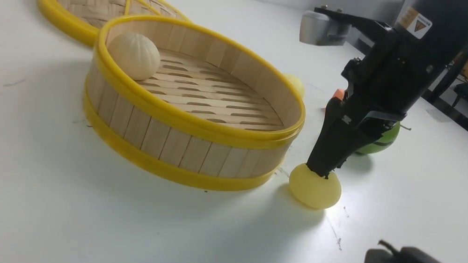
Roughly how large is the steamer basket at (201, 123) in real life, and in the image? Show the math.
Physical size ~ 20.0 cm
Opposite edges: (91, 63), (288, 147)
Size in pixels = sqrt((288 - 91)**2 + (147 - 63)**2) = 214 px
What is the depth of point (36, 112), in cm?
37.5
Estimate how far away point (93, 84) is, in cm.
38.6
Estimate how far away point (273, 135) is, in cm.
38.5
